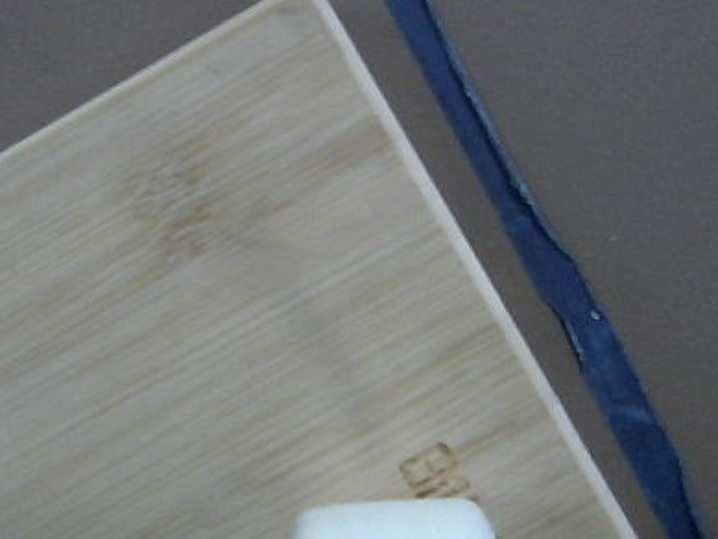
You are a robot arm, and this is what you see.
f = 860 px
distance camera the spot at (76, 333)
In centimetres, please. Somewhere near 15.6 centimetres.
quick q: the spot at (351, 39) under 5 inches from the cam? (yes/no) no
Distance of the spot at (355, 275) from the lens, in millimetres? That's 156 millimetres.
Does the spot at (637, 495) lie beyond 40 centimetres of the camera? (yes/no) no
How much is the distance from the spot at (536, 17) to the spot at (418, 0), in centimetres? About 2.3 centimetres.
